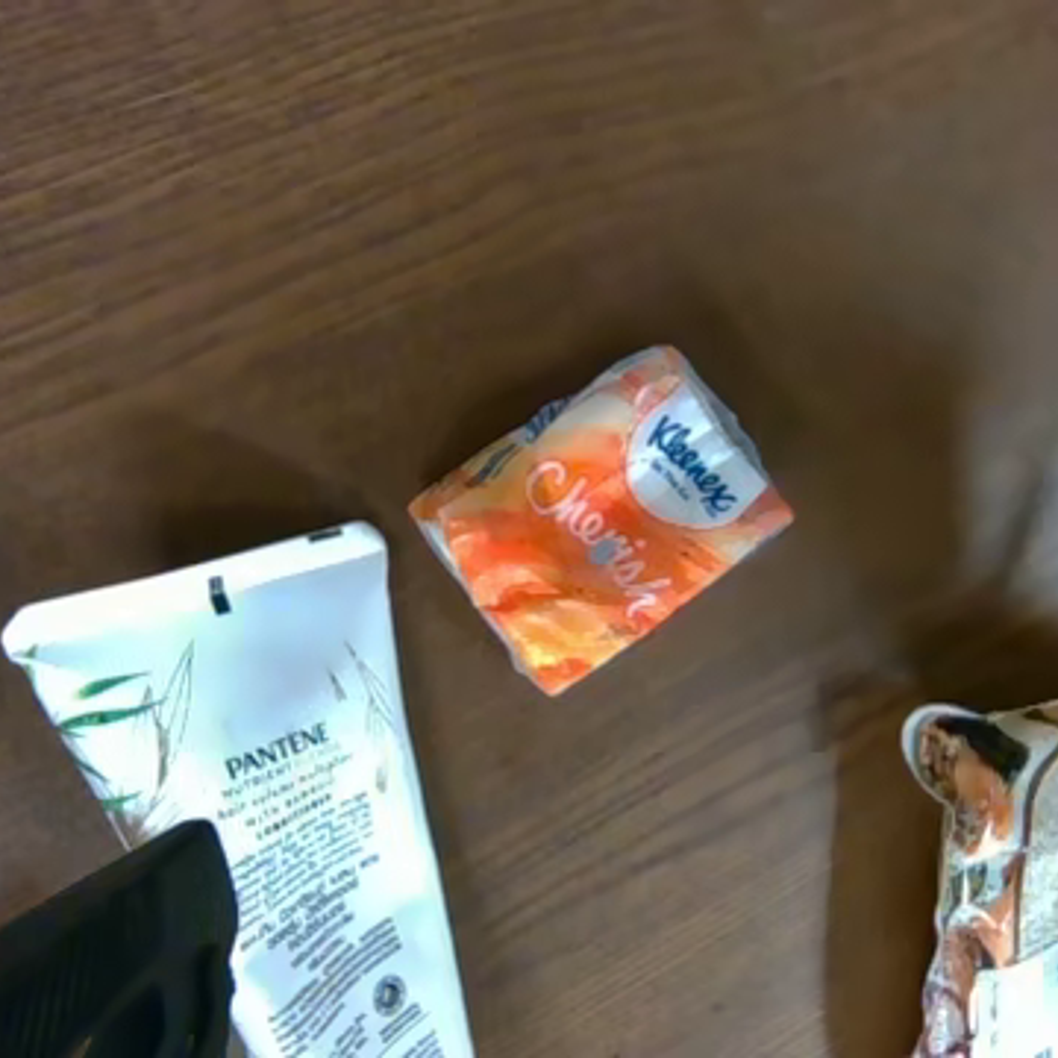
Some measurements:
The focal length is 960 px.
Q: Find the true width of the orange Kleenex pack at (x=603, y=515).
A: 7.5 centimeters
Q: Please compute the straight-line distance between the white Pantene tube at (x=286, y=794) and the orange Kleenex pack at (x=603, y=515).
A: 8.8 centimeters
